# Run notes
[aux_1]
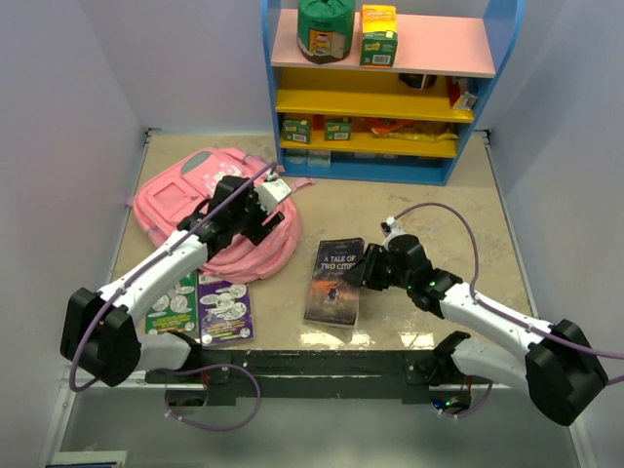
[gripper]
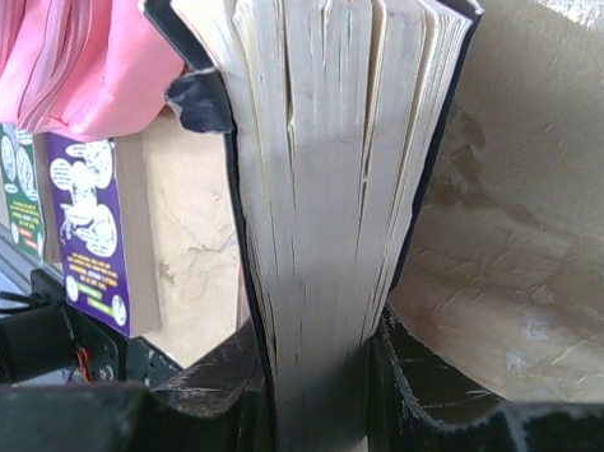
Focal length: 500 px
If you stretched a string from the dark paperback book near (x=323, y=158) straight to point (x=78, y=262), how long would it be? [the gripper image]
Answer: About 40.4 cm.
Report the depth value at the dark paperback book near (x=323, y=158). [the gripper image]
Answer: About 8.3 cm.
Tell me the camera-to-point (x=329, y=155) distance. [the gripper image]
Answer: About 8.4 cm.
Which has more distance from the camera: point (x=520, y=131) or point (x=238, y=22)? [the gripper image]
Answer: Point (x=520, y=131).
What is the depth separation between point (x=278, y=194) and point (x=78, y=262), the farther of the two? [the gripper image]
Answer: About 35.2 cm.
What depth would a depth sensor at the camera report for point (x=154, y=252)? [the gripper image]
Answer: About 38.2 cm.
